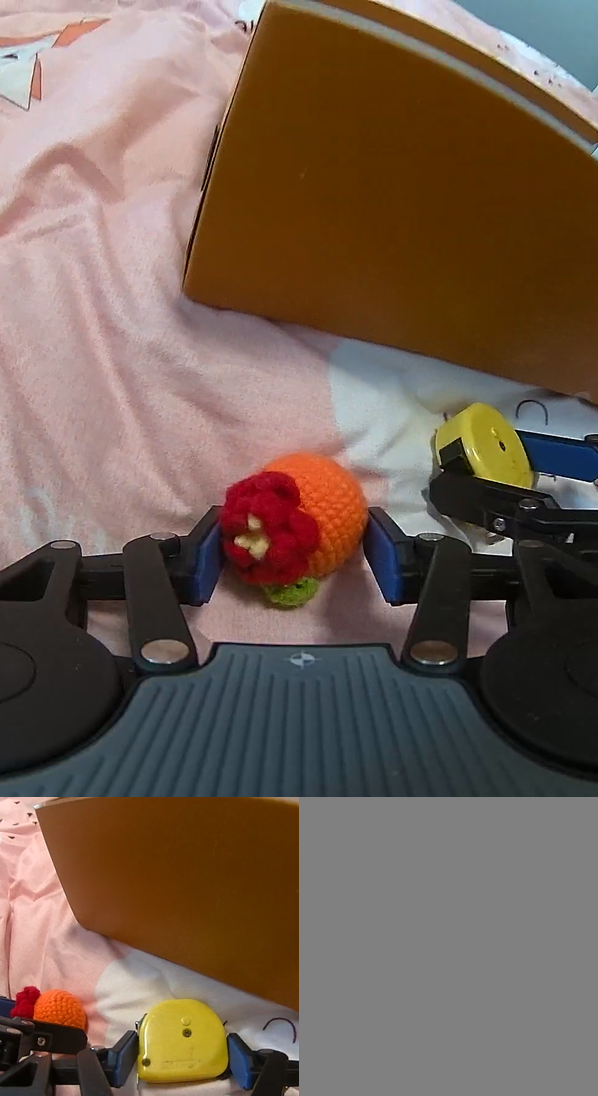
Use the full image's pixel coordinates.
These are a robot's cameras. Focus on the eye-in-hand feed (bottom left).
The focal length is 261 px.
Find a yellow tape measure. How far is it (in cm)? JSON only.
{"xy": [184, 1041], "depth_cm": 12.8}
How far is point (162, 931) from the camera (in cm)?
16.4
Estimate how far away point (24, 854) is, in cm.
30.2
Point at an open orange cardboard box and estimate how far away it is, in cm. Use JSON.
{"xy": [257, 899], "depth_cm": 10.9}
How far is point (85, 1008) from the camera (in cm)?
18.0
